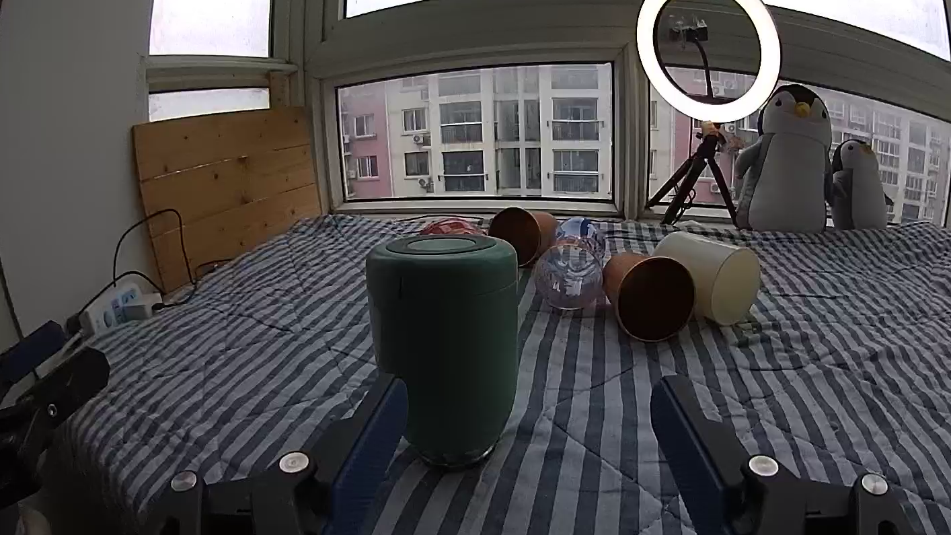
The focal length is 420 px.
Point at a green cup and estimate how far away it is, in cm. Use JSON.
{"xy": [445, 342], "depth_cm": 17.8}
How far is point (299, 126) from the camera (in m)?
0.782
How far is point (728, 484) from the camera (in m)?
0.066
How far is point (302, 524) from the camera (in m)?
0.056
